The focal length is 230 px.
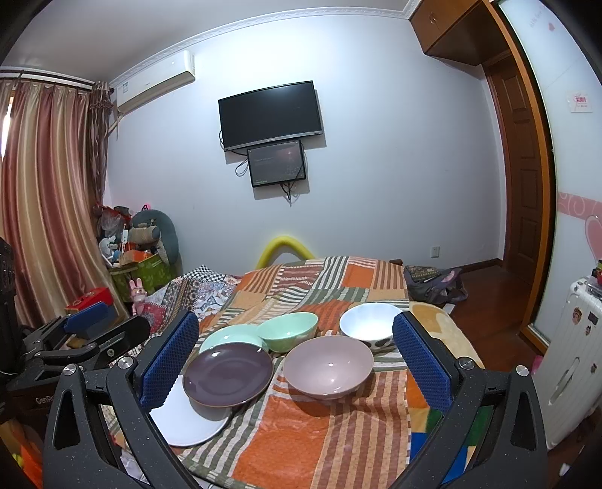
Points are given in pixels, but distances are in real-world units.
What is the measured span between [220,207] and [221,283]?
82.0cm

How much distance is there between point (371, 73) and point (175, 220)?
2.020 m

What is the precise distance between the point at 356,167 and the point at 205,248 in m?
1.353

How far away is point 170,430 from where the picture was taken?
0.284 metres

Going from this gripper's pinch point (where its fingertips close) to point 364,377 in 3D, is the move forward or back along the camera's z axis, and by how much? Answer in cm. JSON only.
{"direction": "forward", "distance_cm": 18.4}

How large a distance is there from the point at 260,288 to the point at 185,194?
1.234 meters

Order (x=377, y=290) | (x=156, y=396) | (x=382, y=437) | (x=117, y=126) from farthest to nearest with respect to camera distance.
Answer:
(x=117, y=126) > (x=377, y=290) > (x=382, y=437) > (x=156, y=396)

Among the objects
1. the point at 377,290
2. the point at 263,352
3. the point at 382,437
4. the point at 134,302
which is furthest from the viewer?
the point at 134,302

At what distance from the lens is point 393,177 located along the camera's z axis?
62.46 inches

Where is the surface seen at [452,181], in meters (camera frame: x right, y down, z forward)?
(1.308, -0.561, 1.546)

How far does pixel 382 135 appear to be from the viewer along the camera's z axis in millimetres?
1502

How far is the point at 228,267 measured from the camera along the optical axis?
1.871 metres

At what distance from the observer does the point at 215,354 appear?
0.469 meters

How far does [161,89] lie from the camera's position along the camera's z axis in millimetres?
1428

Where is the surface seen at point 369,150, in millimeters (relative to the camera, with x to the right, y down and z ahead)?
(551, -732, 1544)

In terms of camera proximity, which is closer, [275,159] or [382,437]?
[382,437]

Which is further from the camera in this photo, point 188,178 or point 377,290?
point 188,178

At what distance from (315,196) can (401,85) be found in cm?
118.5

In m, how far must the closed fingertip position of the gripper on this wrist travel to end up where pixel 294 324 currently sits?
0.444

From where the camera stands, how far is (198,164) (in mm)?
1652

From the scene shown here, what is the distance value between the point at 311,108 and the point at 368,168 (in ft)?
1.979

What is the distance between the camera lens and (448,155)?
1.488 m

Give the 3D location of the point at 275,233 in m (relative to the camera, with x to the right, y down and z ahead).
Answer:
(-0.145, -0.123, 1.769)

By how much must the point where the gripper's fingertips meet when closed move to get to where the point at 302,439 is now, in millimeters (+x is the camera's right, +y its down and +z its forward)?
(11, 255, 140)

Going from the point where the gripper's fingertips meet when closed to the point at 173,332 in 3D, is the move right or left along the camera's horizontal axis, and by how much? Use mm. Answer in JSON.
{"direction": "left", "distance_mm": 56}

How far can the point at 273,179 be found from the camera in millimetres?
1581

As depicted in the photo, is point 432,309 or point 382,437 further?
point 432,309
